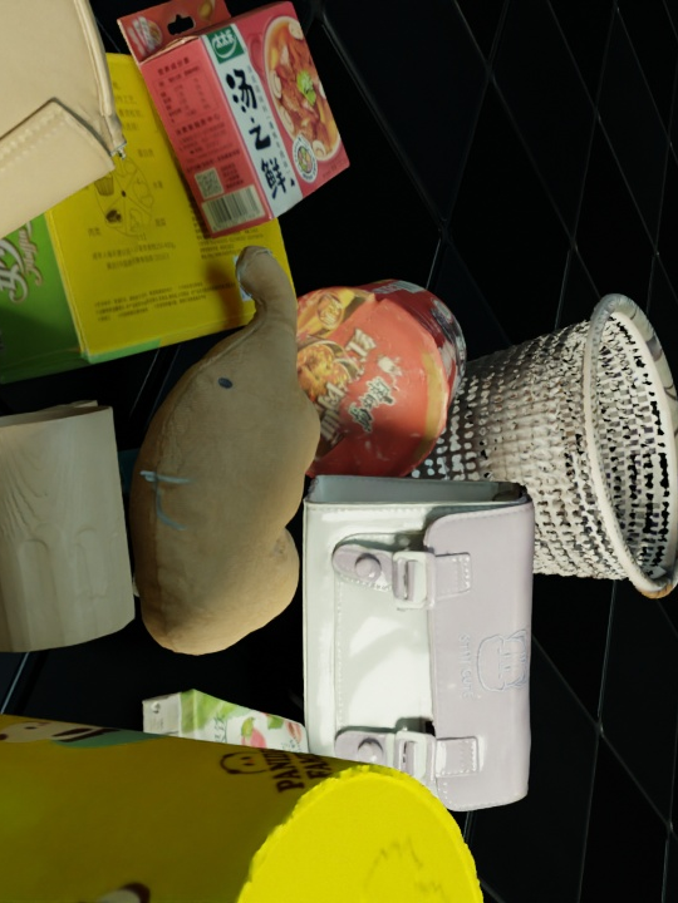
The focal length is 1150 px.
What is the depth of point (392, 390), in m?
0.741
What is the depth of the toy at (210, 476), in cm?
63.2
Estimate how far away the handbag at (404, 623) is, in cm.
73.1
